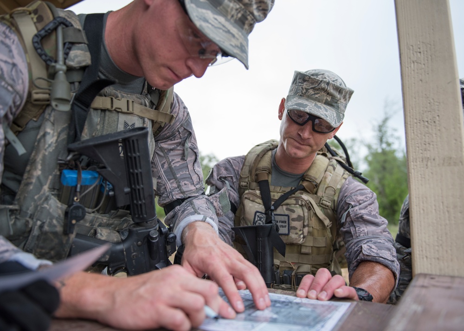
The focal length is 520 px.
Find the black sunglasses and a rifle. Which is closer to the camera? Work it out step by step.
Black sunglasses: at (308, 117), depth: about 165.9 cm
Rifle: at (127, 191), depth: about 106.1 cm
Comparison: 106.1 < 165.9
Closer: rifle
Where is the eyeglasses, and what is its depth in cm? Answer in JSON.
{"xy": [199, 43], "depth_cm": 103.3}
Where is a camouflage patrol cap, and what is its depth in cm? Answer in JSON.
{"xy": [319, 95], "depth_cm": 168.1}
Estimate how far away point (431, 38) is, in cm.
95.6
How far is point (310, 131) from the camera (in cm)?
166.0
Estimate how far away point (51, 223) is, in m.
1.020
